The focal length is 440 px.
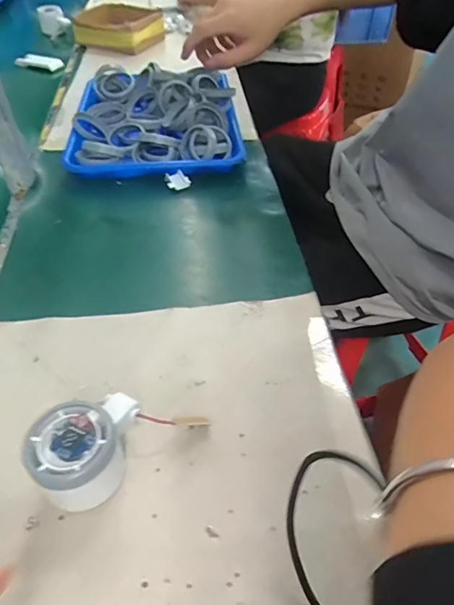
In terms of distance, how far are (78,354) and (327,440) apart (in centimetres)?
23.1

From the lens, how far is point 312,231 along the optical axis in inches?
30.89

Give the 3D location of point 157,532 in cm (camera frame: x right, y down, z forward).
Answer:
(-4.7, 15.4, 29.5)

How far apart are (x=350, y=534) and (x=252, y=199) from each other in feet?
1.42

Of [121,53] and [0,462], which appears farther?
[121,53]

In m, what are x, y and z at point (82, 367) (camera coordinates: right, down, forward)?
(-0.130, 0.058, 0.395)

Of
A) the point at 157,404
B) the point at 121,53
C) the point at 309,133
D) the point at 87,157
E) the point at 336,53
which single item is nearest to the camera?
the point at 157,404

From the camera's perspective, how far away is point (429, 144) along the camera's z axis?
70.4cm

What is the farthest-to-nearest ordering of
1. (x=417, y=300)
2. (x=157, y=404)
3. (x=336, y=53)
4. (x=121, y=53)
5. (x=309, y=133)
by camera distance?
(x=336, y=53) > (x=309, y=133) > (x=121, y=53) > (x=417, y=300) > (x=157, y=404)

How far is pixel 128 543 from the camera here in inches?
11.40

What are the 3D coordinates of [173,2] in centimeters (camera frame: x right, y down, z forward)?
(-15.5, -87.9, 128.9)

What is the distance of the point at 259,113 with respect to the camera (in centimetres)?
137.1

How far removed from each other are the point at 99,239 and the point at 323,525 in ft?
1.35

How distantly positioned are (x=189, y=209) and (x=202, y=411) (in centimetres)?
32.2

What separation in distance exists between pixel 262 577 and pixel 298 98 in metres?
1.38

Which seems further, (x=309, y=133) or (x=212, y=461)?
(x=309, y=133)

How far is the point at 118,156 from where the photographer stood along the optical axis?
61.8 centimetres

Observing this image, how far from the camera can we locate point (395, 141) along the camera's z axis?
28.95 inches

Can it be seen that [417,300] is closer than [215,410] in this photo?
No

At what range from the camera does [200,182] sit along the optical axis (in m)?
0.61

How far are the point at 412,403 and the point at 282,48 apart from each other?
1.29 m

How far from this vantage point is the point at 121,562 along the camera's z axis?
0.28m

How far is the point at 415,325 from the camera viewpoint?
0.75 meters
